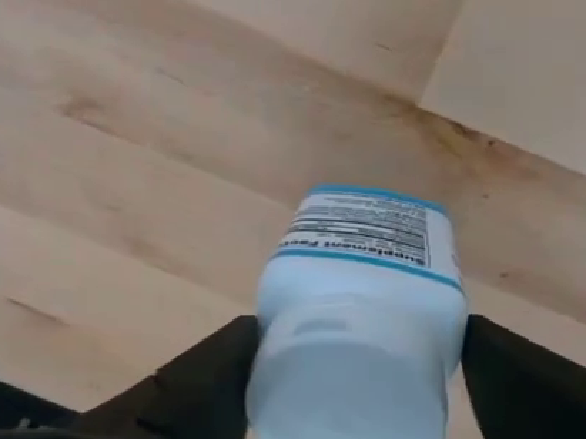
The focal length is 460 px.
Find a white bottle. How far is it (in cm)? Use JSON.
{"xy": [362, 308], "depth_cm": 8.5}
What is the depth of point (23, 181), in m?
0.172
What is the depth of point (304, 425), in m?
0.084
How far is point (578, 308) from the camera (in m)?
0.150
